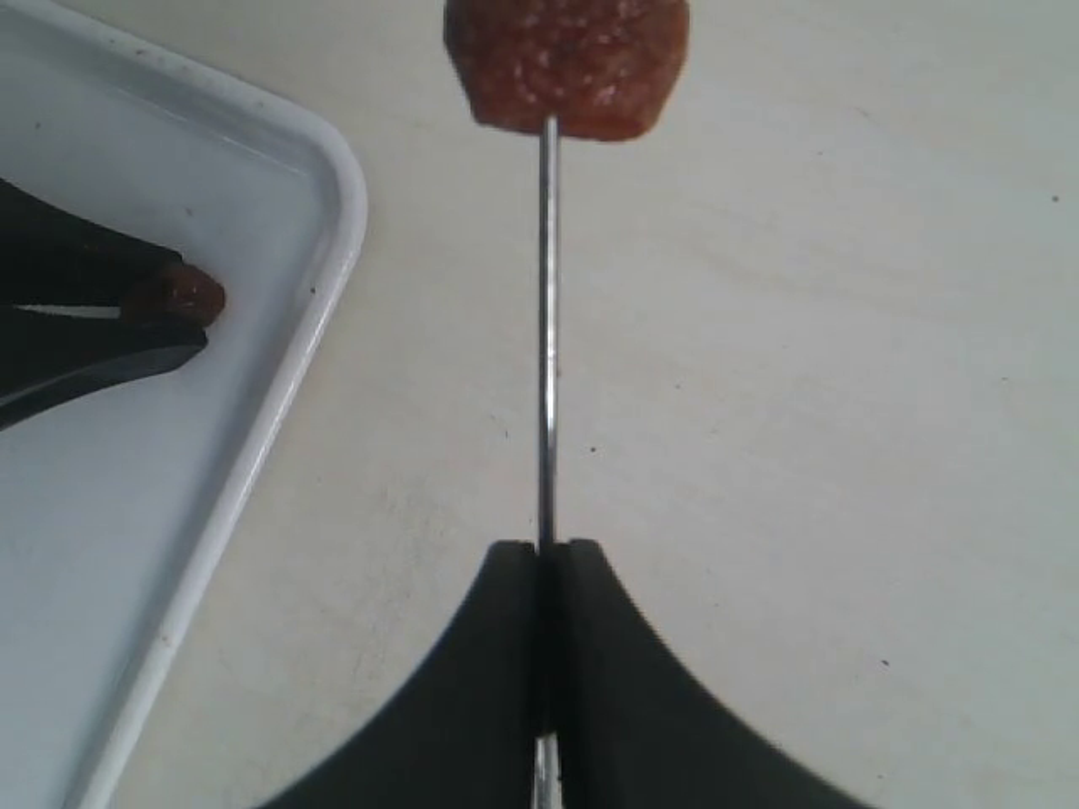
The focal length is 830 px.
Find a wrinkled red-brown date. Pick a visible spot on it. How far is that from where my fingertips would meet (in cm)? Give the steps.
Where the fingertips would meet: at (548, 604), depth ≈ 12.0 cm
Wrinkled red-brown date: at (594, 63), depth ≈ 9.8 cm
Forward = object depth - fingertip depth = 9.8 - 12.0 = -2.2 cm
Right of the fingertips ≈ 0.5 cm
Down from the fingertips ≈ -7.0 cm
Total distance = sqrt(forward^2 + right^2 + down^2) = sqrt((-2.2)^2 + 0.5^2 + (-7.0)^2) = 7.4 cm
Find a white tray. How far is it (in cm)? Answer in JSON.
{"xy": [125, 484], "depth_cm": 23.6}
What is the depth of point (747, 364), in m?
0.189
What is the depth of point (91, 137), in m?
0.250
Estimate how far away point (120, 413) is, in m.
0.239
